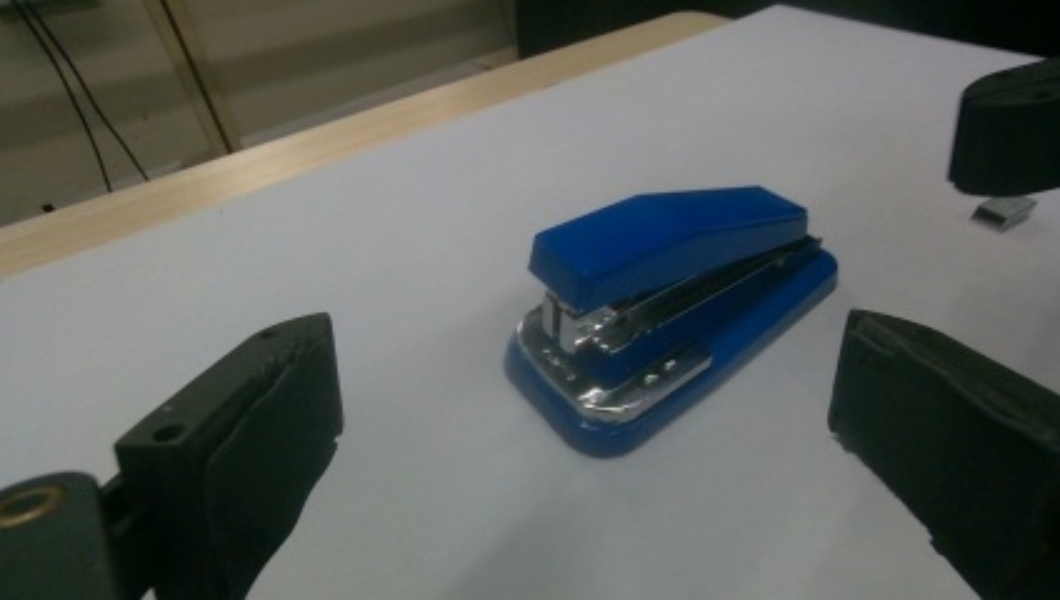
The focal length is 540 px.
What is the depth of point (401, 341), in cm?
20.2
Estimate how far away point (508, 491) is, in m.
0.157
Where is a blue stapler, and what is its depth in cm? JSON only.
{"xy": [683, 273], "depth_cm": 16.4}
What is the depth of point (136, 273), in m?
0.236
